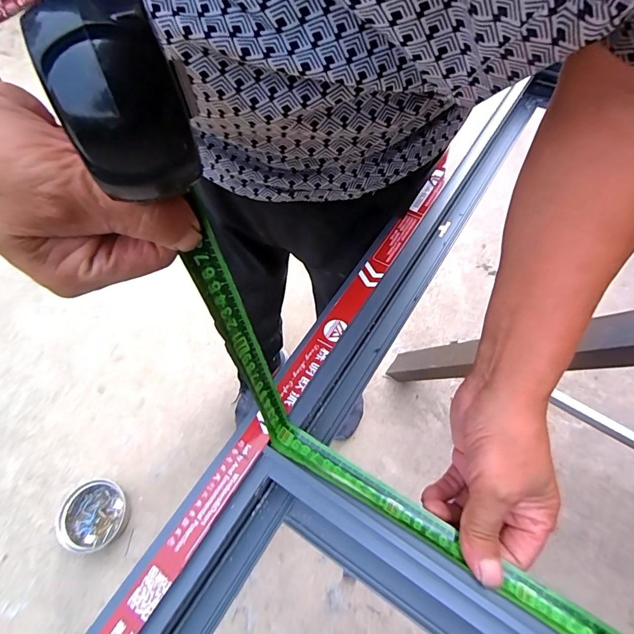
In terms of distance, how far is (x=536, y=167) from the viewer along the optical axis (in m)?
0.29

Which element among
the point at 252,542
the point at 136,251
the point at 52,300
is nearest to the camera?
the point at 136,251

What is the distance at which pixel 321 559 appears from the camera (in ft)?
3.16

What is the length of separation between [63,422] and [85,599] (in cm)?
46.0

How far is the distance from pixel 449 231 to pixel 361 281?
18.1cm

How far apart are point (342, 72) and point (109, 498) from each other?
45.27 inches

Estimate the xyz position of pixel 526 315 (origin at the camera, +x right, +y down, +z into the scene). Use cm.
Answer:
(15.2, -0.1, 28.3)

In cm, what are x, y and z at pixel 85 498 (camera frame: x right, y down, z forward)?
(-60.4, 47.2, 101.7)

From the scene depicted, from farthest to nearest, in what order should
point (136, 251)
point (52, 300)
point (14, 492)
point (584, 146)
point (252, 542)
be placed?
point (52, 300) → point (14, 492) → point (252, 542) → point (584, 146) → point (136, 251)

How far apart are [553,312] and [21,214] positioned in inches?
12.33

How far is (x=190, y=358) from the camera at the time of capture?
4.059ft

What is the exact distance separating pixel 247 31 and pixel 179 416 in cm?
109.7

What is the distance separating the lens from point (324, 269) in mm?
499

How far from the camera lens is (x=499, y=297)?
0.30 m

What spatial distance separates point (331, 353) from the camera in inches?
13.79

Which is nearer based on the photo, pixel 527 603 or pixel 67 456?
pixel 527 603

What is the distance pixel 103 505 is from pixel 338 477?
976 millimetres

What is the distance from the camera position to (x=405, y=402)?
1.13 meters

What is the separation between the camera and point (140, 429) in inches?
44.35

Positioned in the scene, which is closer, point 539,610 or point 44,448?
point 539,610

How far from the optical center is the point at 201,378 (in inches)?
47.37

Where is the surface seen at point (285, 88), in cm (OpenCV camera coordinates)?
(-2.0, -14.6, 25.0)

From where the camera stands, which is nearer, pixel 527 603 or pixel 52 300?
pixel 527 603
